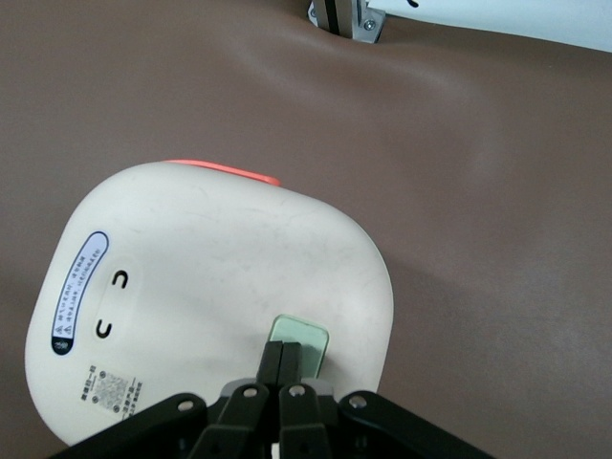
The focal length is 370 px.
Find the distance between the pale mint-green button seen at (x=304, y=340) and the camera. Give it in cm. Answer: Depth: 16.7 centimetres.
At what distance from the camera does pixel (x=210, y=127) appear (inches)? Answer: Estimated at 15.7 inches.
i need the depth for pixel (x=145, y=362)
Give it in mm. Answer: 176 millimetres.
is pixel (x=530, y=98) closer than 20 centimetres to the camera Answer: No
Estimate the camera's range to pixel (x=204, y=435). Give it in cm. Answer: 8.4 centimetres, roughly.
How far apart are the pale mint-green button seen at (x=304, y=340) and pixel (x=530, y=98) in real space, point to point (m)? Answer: Best guess: 0.325 metres.
